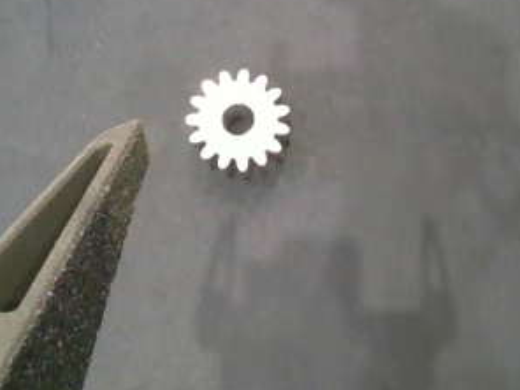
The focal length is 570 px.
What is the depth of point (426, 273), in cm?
30.0
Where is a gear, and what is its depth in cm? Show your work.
Position in the image: (239, 120)
Edges: (191, 104), (285, 138)
Span in pixels = sqrt((285 - 191)^2 + (138 - 104)^2) = 100 px
Physical span ≈ 4.9 cm
Depth = focal length * physical span / span in pixels = 570 * 4.9 / 100 = 27.9 cm
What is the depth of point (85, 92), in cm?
30.7
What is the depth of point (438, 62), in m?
0.314
